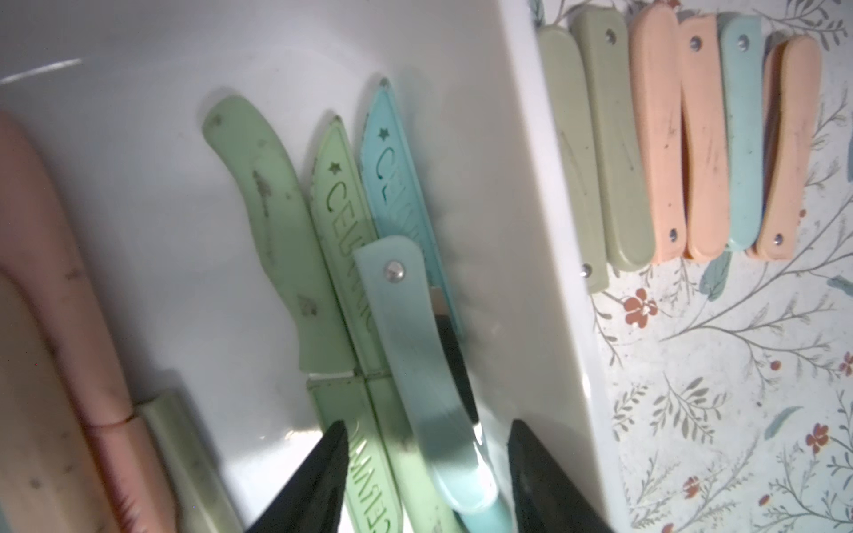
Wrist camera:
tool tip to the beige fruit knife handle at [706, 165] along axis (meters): 0.08
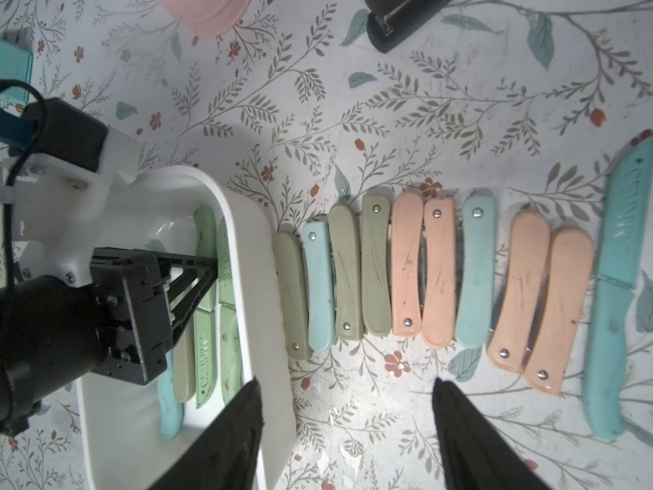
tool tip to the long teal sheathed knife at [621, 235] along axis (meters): 0.09
